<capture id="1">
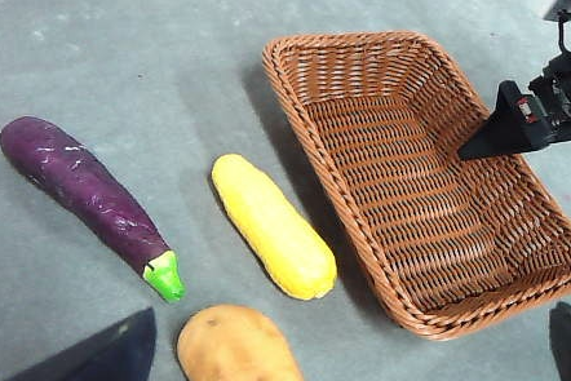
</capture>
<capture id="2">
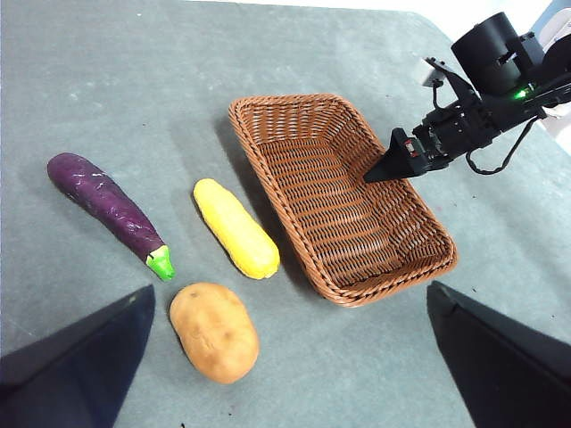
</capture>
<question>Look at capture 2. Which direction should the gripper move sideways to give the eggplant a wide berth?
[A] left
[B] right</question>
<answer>[B]</answer>
